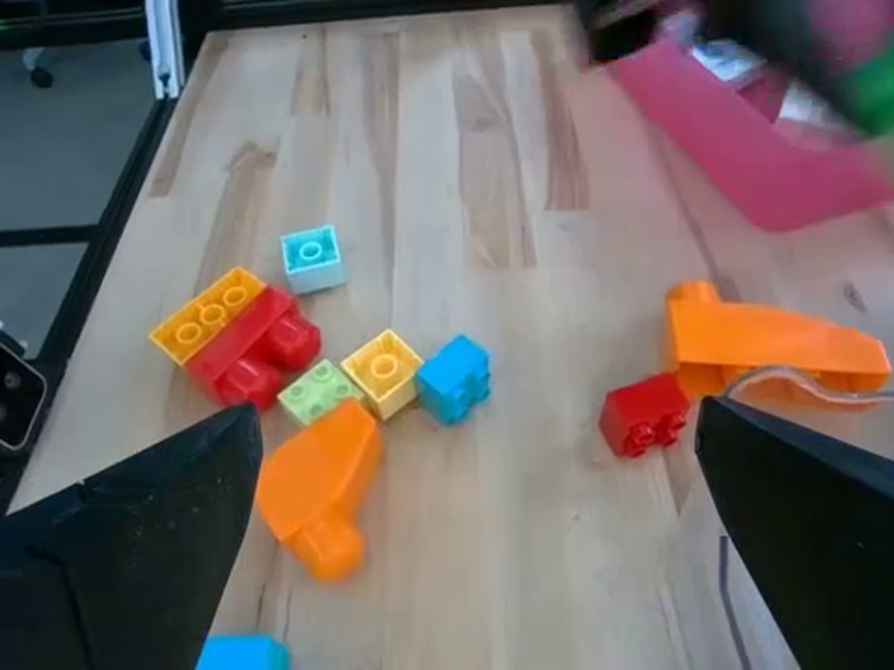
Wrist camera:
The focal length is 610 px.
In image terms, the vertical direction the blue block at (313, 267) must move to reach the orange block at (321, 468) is down.
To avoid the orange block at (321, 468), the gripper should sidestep right.
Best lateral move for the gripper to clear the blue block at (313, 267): right.
